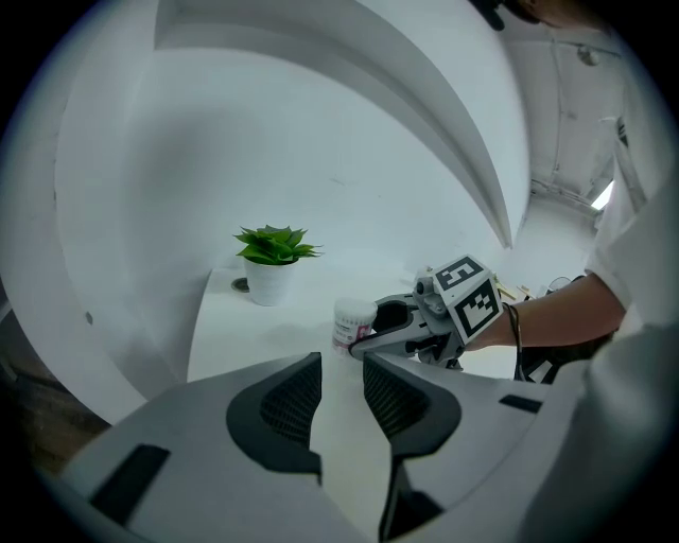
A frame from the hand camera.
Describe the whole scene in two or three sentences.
A white table stands against a white wall, with a leafy green plant in a white pot and a small white bottle on it. On the right, a person's arm extends toward a gripper carrying black-and-white square markers, its jaws at the bottle. The dark-tipped jaws of the gripper holding the camera fill the bottom of the fisheye view.

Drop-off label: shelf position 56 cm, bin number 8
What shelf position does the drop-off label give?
The label gives a shelf position of 56 cm.

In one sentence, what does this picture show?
A wide-angle view from a gripper shows a white table with a potted green plant and a small white bottle, which another hand-held gripper is reaching around.

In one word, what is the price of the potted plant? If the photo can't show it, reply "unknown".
Unknown

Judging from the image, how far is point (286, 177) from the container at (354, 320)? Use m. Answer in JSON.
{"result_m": 0.385}

